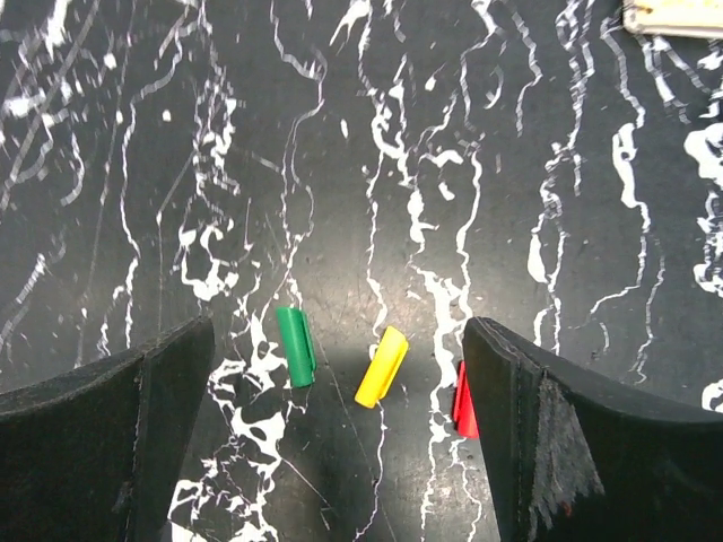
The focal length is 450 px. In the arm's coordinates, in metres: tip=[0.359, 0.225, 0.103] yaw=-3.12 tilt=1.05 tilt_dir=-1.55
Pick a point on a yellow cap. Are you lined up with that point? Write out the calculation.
Yellow cap: pixel (382, 369)
Where the gripper would land if it went straight down: (342, 335)
Offset right in the image: about 0.021 m
Offset up in the image: about -0.017 m
Image right, in the arm's axes = (cos(yaw), sin(yaw)) = (cos(-3.12), sin(-3.12)) = (-1.000, -0.022)
Image up, in the arm's axes = (-sin(yaw), cos(yaw)) = (0.022, -1.000)
Move = offset right * image right + offset up * image up = 0.021 * (-1.000, -0.022) + (-0.017) * (0.022, -1.000) = (-0.021, 0.017) m
New position = tip + move = (0.359, 0.225) + (-0.021, 0.017) = (0.338, 0.242) m
Distance to move = sqrt((-0.021)^2 + 0.017^2) = 0.027 m
Lined up (within 0.02 m)? 0.027 >= 0.02, so no
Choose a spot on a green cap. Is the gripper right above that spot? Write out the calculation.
Green cap: pixel (292, 318)
Where the gripper would land if it went straight down: (342, 335)
Offset right in the image: about -0.026 m
Offset up in the image: about 0.009 m
Image right, in the arm's axes = (cos(yaw), sin(yaw)) = (cos(-3.12), sin(-3.12)) = (-1.000, -0.022)
Image up, in the arm's axes = (-sin(yaw), cos(yaw)) = (0.022, -1.000)
Move = offset right * image right + offset up * image up = -0.026 * (-1.000, -0.022) + 0.009 * (0.022, -1.000) = (0.026, -0.008) m
New position = tip + move = (0.359, 0.225) + (0.026, -0.008) = (0.385, 0.217) m
Distance to move = sqrt(0.026^2 + (-0.008)^2) = 0.027 m
Lined up (within 0.02 m)? 0.027 >= 0.02, so no
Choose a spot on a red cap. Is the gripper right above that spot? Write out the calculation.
Red cap: pixel (463, 414)
Where the gripper would land if it went straight down: (342, 335)
Offset right in the image: about 0.062 m
Offset up in the image: about -0.040 m
Image right, in the arm's axes = (cos(yaw), sin(yaw)) = (cos(-3.12), sin(-3.12)) = (-1.000, -0.022)
Image up, in the arm's axes = (-sin(yaw), cos(yaw)) = (0.022, -1.000)
Move = offset right * image right + offset up * image up = 0.062 * (-1.000, -0.022) + (-0.040) * (0.022, -1.000) = (-0.063, 0.039) m
New position = tip + move = (0.359, 0.225) + (-0.063, 0.039) = (0.296, 0.264) m
Distance to move = sqrt((-0.063)^2 + 0.039^2) = 0.074 m
Lined up (within 0.02 m)? 0.074 >= 0.02, so no
